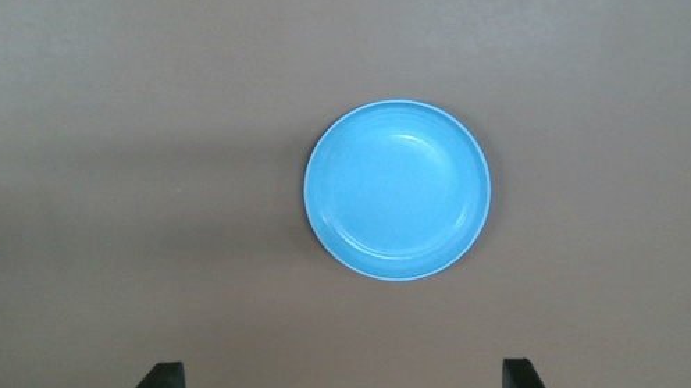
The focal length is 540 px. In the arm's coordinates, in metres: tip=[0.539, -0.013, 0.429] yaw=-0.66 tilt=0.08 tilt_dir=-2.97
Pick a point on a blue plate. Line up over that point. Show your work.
Blue plate: at (398, 189)
Where the gripper would land: (388, 158)
Error right in the image ≈ 0.010 m
Error up in the image ≈ -0.034 m
Image right, in the arm's axes = (cos(yaw), sin(yaw)) = (cos(-0.66), sin(-0.66)) = (0.790, -0.613)
Image up, in the arm's axes = (-sin(yaw), cos(yaw)) = (0.613, 0.790)
Move = error right * image right + error up * image up = 0.010 * (0.790, -0.613) + (-0.034) * (0.613, 0.790) = (-0.013, -0.033) m
New position = tip + move = (0.539, -0.013) + (-0.013, -0.033) = (0.526, -0.046) m
Length of the move = sqrt((-0.013)^2 + (-0.033)^2) = 0.035 m
Already lined up (within 0.02 m)? 0.035 >= 0.02, so no
